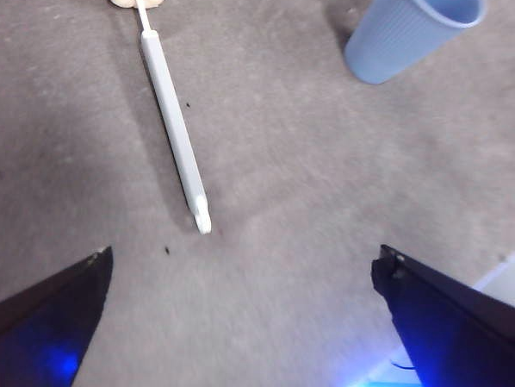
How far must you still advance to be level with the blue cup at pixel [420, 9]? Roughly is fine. 21 centimetres
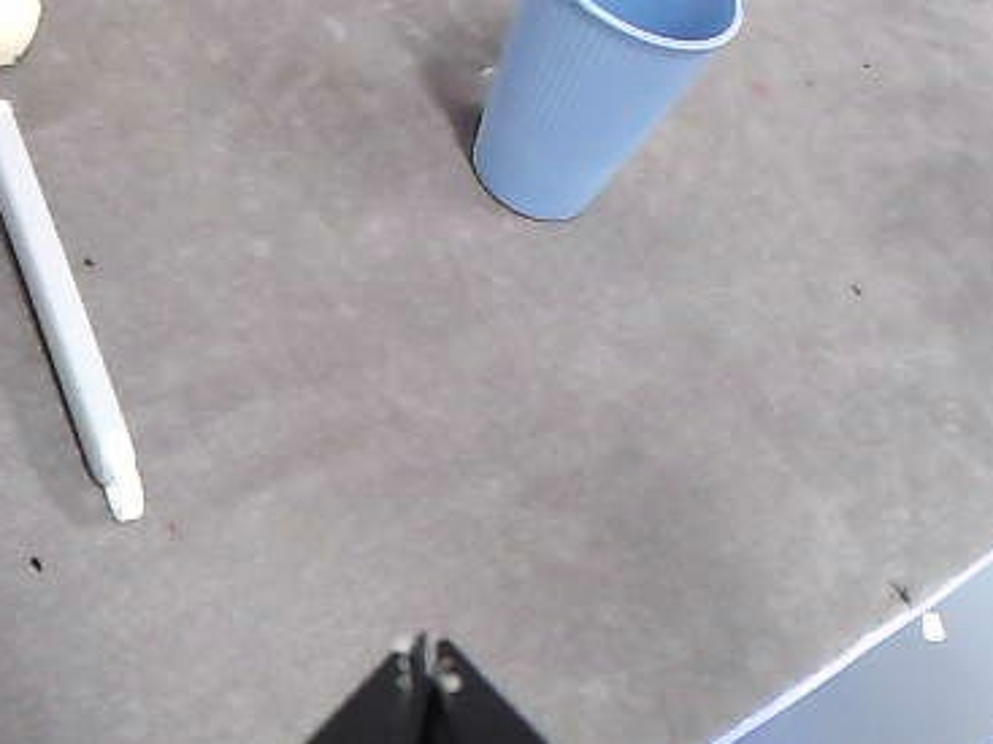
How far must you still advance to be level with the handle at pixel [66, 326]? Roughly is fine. 27 centimetres
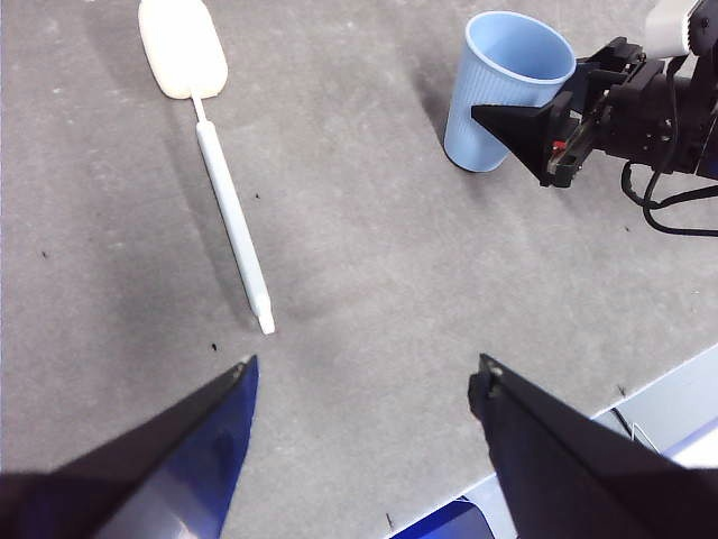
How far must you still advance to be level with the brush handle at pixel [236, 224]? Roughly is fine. 23 centimetres
